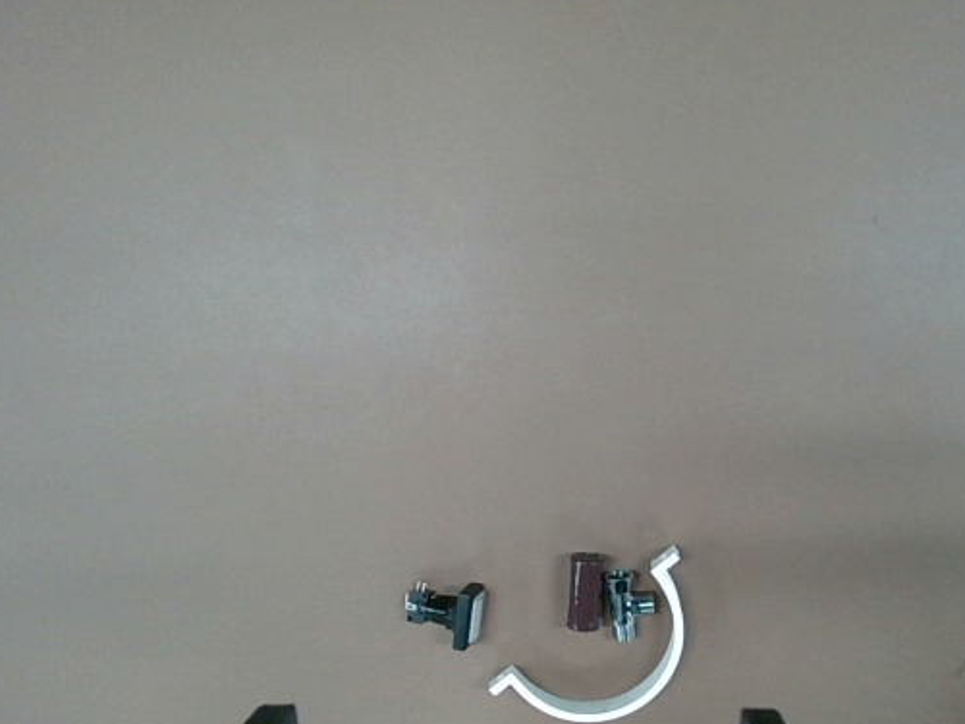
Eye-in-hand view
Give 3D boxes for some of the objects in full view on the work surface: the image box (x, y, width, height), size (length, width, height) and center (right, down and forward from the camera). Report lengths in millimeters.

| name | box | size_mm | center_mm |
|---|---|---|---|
| dark brown cylinder | [567, 552, 35, 79] | [63, 24, 26] | [85, 187, 597] |
| white curved plastic handle | [488, 546, 197, 178] | [195, 93, 23] | [108, 246, 596] |

